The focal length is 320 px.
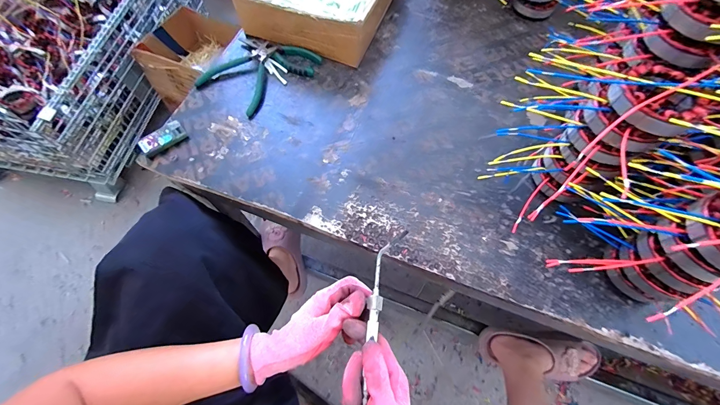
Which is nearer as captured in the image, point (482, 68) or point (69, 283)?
point (482, 68)

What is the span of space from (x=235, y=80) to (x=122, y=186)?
2.784 feet

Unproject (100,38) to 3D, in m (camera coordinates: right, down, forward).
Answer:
(-0.734, -0.461, 0.893)

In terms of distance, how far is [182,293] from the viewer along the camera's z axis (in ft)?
1.304

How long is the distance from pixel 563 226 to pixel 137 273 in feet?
1.924

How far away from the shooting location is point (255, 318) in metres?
0.520

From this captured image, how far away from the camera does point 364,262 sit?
38.01 inches

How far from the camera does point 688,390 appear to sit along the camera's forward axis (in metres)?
0.840

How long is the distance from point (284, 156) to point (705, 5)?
53.3 centimetres

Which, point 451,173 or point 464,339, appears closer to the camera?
point 451,173

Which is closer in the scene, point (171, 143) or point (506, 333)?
point (171, 143)

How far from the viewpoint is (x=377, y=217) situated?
46.1cm

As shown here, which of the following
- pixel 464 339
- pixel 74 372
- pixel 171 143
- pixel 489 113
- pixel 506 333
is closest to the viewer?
pixel 74 372

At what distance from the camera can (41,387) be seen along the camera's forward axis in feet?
0.971

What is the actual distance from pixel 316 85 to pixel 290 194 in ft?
0.710

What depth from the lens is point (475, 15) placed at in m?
0.667

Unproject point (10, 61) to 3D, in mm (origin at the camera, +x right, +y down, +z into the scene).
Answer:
(-1200, -484, 1088)

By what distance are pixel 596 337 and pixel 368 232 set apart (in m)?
0.325

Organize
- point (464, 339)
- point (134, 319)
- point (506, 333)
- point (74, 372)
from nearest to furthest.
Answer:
point (74, 372), point (134, 319), point (506, 333), point (464, 339)

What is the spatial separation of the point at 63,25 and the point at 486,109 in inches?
57.10

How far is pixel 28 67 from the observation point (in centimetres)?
103.3

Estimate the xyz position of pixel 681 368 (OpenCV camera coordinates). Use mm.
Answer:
(400, 206, 393)

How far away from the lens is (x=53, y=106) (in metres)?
0.802
